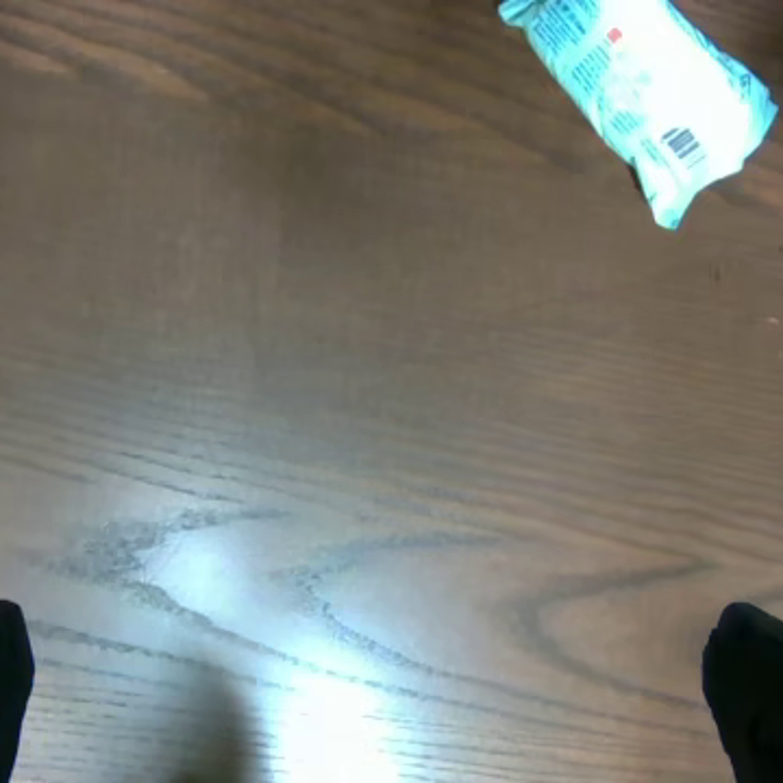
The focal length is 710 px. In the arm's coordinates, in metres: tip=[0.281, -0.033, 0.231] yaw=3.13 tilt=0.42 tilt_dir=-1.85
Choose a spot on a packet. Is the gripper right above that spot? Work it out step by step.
Packet: at (677, 107)
Spot straight below the gripper: (303, 437)
Error right in the picture ≈ 0.150 m
Error up in the picture ≈ 0.144 m
Picture right, in the arm's axes = (cos(yaw), sin(yaw)) = (cos(3.13), sin(3.13)) = (-1.000, 0.012)
Picture up, in the arm's axes = (-sin(yaw), cos(yaw)) = (-0.012, -1.000)
Move = error right * picture right + error up * picture up = 0.150 * (-1.000, 0.012) + 0.144 * (-0.012, -1.000) = (-0.152, -0.142) m
Target = tip + move = (0.281, -0.033) + (-0.152, -0.142) = (0.129, -0.175) m
Length of the move = sqrt((-0.152)^2 + (-0.142)^2) = 0.208 m
Lined up (within 0.02 m)? 0.208 >= 0.02, so no
